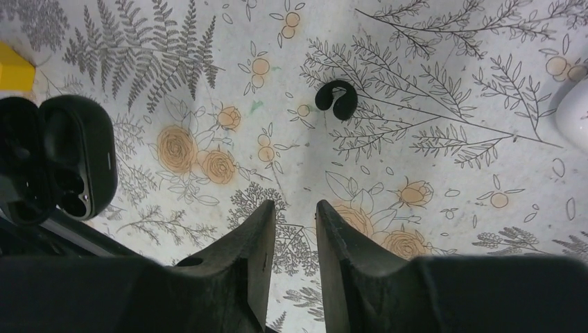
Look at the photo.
| L/R of the earbud seen at [346, 104] w.r.t. gripper | right |
| lateral correction for the yellow block (centimeters) | 25.2 left |
| fingertips to the earbud seen at [346, 104] along approach axis (centimeters) | 7.4 |
| forward gripper travel left to the yellow block (centimeters) | 15.9 |
